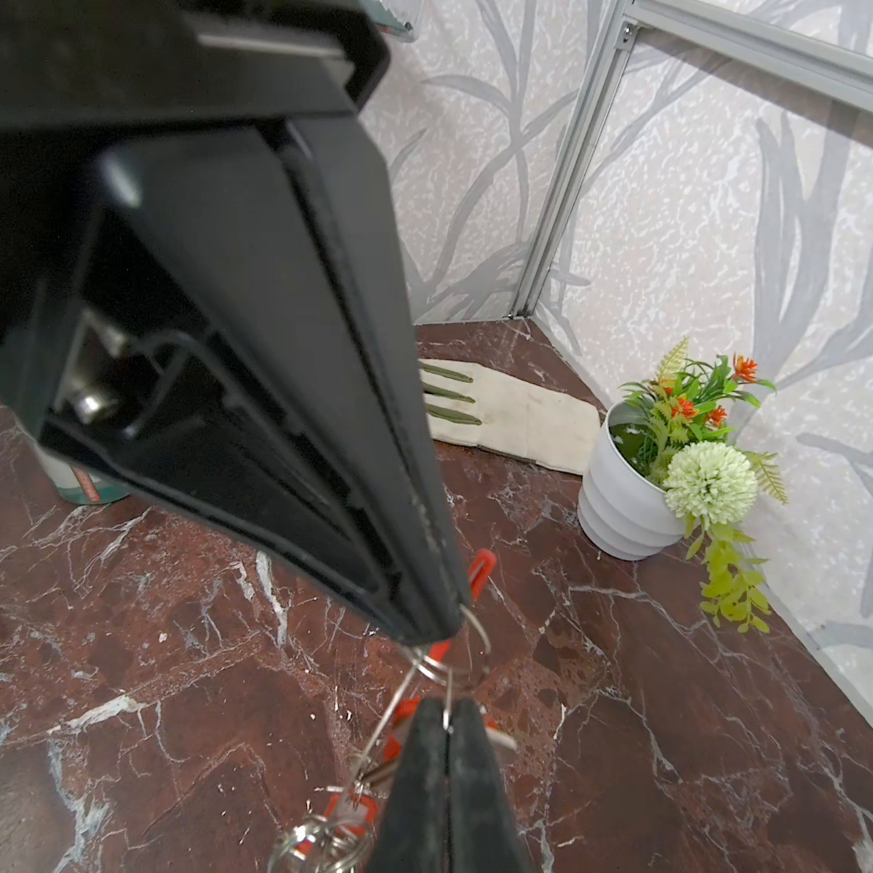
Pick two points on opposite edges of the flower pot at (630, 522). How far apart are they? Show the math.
Actual size ≈ 12.0 cm
Edges: (596, 441), (646, 556)
Size in the image = √((646 − 596)² + (556 − 441)²) = 125 px
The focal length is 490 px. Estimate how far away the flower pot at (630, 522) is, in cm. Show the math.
Distance from the camera = focal length × actual size ÷ size in the image = 490 × 12.0 ÷ 125 = 47.0 cm
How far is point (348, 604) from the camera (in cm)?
9.4
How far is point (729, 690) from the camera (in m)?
0.440
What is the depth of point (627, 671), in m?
0.431
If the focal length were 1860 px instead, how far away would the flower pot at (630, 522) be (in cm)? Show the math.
Distance from the camera = focal length × actual size ÷ size in the image = 1860 × 12.0 ÷ 125 = 178.6 cm
